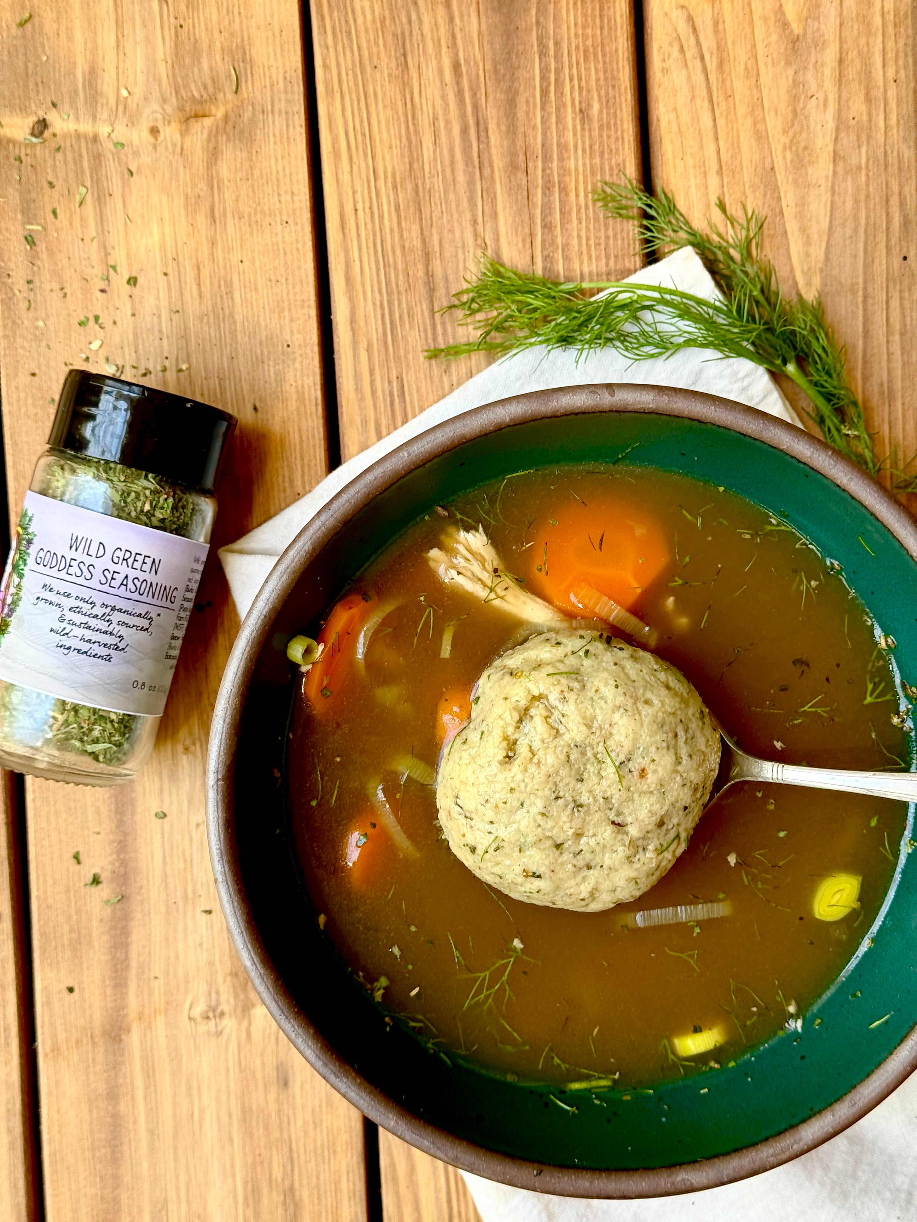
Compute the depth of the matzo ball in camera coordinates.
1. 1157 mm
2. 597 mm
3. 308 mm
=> 3
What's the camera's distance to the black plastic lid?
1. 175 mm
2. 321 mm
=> 2
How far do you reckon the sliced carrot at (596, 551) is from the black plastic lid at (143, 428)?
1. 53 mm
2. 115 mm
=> 2
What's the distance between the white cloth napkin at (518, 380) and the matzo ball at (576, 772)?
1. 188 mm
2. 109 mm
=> 2
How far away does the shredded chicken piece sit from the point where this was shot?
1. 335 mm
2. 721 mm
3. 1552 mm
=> 1
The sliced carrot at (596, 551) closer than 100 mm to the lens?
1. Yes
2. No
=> 2
